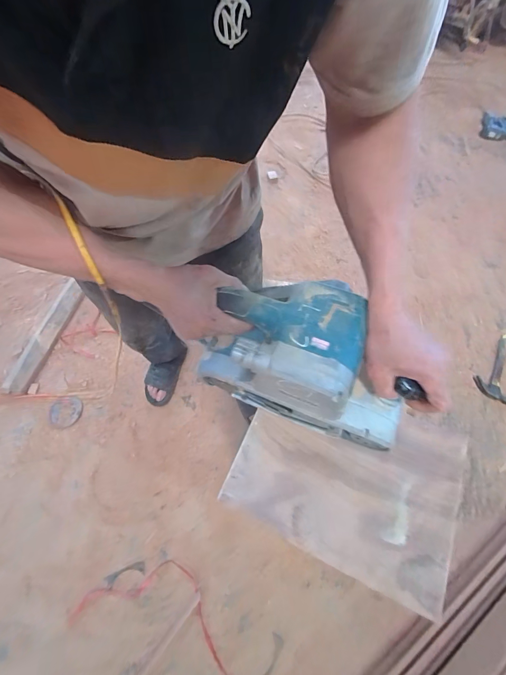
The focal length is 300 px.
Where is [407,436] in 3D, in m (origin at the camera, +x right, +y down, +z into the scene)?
(0.228, 0.145, 0.445)

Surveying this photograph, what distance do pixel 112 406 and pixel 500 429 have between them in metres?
1.357

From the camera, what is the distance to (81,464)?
1020mm

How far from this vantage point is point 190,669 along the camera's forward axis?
762 millimetres

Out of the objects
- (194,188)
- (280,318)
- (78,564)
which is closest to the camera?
(194,188)

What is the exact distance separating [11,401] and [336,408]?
127.4cm

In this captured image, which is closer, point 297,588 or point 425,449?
point 425,449

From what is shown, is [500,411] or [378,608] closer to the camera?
[378,608]

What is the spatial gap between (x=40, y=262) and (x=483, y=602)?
1.283 m

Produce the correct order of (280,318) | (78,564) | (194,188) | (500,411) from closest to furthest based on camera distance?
(194,188)
(280,318)
(78,564)
(500,411)

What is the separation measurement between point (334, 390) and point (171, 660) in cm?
93.8

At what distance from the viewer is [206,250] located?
1.657 ft

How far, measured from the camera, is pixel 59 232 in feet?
1.045

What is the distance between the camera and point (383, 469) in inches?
16.45

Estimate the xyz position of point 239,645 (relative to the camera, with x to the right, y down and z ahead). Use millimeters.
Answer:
(-35, 805, 788)

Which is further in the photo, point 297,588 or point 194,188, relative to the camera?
point 297,588

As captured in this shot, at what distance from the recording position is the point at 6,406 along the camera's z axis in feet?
3.650

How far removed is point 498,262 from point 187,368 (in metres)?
1.457

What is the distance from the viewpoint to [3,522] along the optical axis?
3.065 feet

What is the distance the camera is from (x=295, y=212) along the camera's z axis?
1.586 m

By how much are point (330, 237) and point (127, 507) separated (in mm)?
1399

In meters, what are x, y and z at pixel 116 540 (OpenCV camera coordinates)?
(-0.413, 0.615, 0.916)

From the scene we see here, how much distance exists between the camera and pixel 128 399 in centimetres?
112.3
